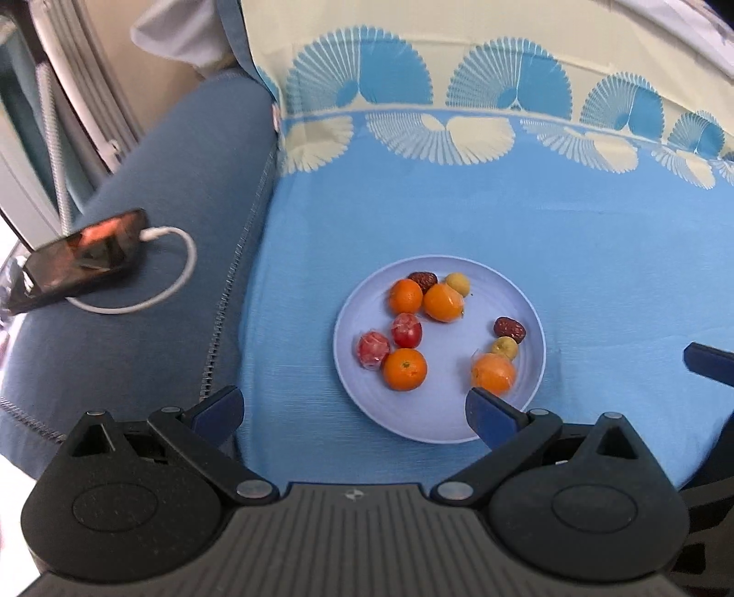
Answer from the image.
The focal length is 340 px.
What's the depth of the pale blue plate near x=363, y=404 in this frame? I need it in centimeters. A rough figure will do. The depth is 28 centimeters.
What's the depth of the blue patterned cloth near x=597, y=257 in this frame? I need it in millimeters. I'd say 368 millimeters.
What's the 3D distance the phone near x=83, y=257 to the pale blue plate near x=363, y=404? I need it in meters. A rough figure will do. Around 0.27 meters.
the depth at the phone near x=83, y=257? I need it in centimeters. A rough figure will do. Roughly 22 centimeters.
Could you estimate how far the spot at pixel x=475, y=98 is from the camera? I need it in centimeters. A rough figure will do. It's roughly 54 centimeters from the lens.
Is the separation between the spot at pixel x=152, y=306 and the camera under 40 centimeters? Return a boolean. true
